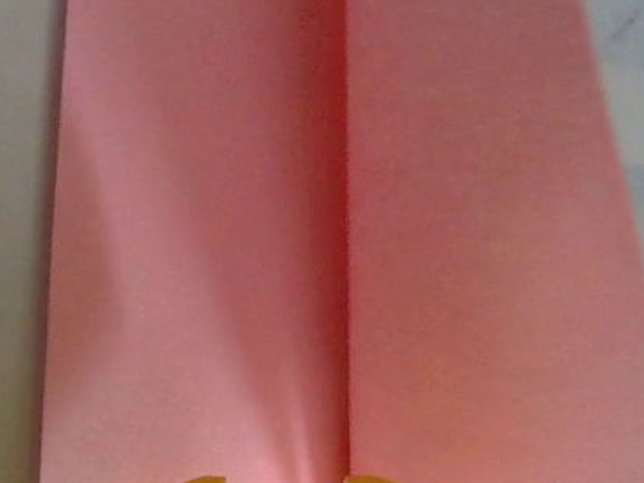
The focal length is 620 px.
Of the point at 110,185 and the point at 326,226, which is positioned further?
the point at 326,226

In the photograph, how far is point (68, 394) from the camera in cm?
7.7

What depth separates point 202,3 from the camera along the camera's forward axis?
0.262 feet

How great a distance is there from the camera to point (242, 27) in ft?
0.282

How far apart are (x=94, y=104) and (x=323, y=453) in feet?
0.276

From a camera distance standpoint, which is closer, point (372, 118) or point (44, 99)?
point (44, 99)

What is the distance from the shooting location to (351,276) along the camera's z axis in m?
0.117

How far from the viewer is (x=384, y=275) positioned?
12.1 centimetres

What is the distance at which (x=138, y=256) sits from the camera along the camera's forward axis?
3.16 inches

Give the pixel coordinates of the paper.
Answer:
(212,217)

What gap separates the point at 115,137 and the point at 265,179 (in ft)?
0.089

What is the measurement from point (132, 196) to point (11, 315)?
2.1cm

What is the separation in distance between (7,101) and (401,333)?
0.283 feet

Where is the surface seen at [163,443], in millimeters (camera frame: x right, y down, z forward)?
(-24, 31, 92)

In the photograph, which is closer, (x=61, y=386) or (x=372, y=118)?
(x=61, y=386)

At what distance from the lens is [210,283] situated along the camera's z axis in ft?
0.298

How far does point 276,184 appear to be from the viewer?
0.097 m

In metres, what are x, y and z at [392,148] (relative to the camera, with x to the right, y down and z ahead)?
(0.013, -0.017, 0.114)
